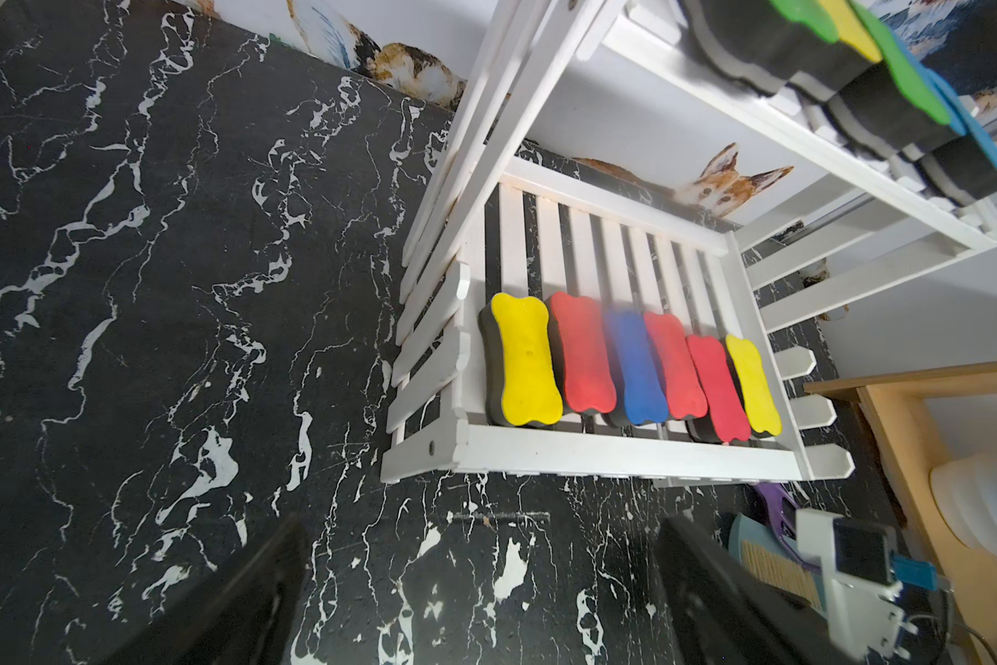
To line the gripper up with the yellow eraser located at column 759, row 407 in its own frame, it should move 8.0 in right and 3.4 in down.
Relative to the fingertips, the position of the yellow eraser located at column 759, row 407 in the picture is higher.
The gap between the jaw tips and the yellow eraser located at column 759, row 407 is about 10.6 in.
